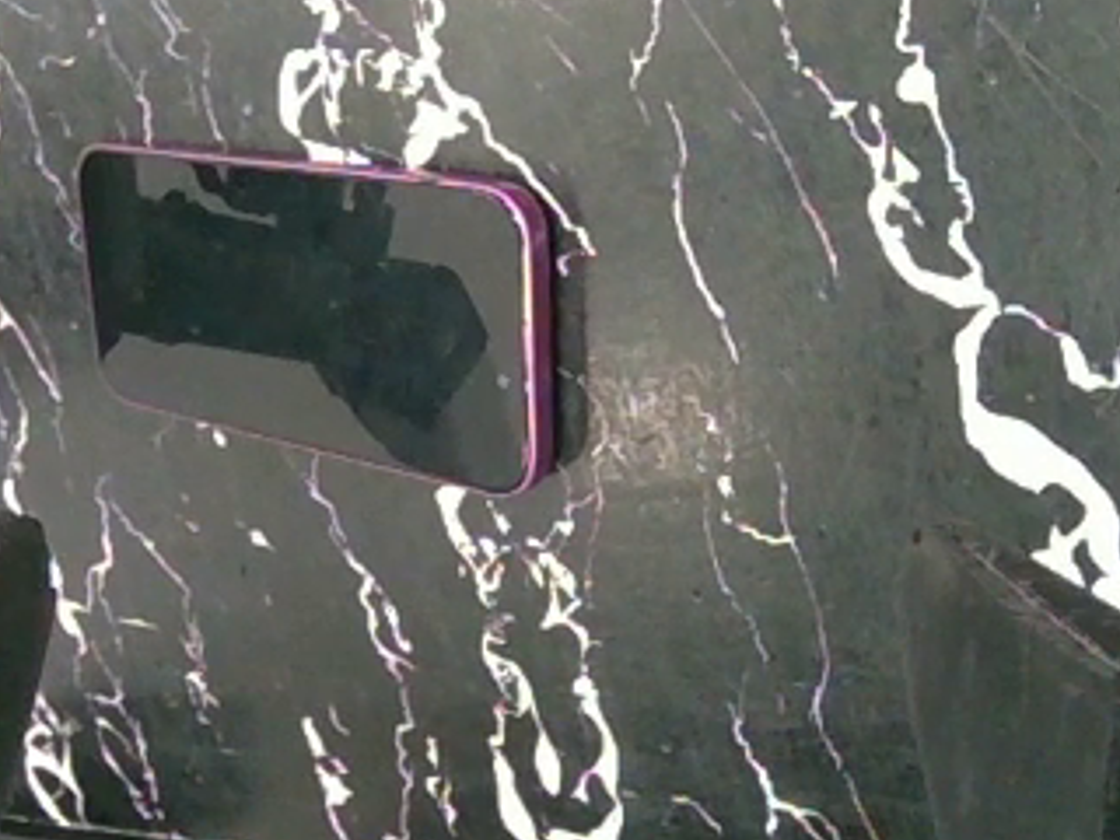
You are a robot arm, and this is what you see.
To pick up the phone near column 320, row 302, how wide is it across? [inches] About 2.8 inches.
